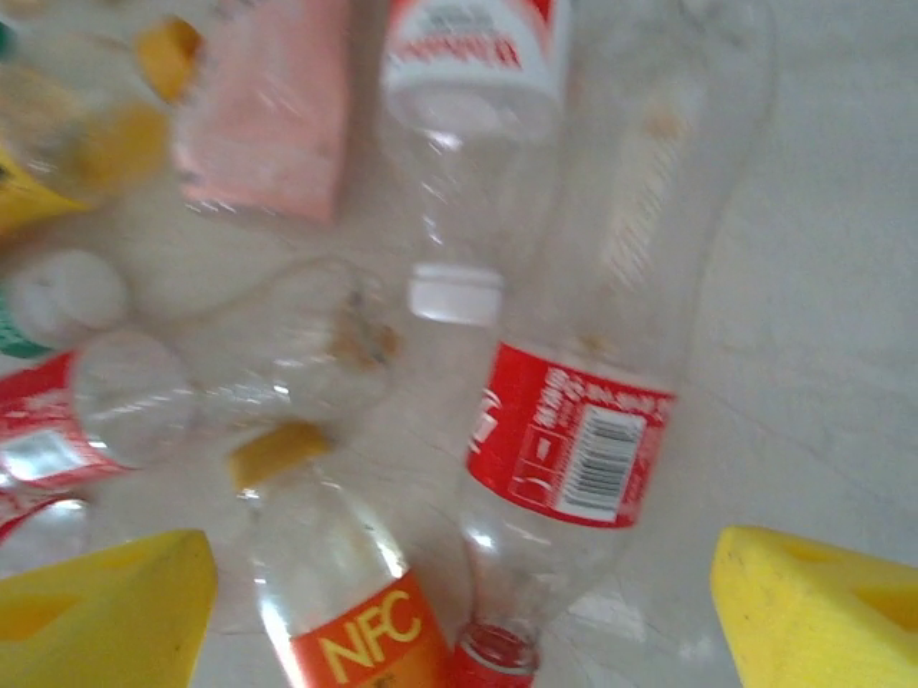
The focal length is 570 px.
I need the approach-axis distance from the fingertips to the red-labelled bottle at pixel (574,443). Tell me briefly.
Approx. 6.8 centimeters.

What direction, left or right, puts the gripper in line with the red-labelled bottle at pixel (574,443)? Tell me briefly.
From what I can see, right.

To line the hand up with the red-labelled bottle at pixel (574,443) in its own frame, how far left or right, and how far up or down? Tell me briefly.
It's 3.4 centimeters right and 2.6 centimeters down.

